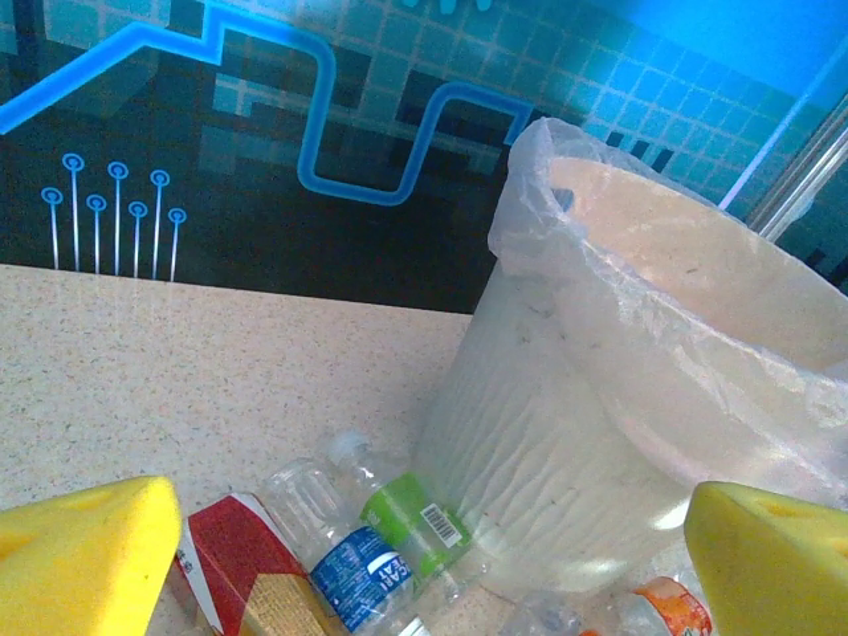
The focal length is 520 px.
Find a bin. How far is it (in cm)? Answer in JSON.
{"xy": [623, 399], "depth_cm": 27.5}
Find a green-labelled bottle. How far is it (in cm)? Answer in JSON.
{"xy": [424, 524], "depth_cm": 38.9}
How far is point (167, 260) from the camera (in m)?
0.565
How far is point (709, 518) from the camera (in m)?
0.085
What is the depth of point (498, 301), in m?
0.359
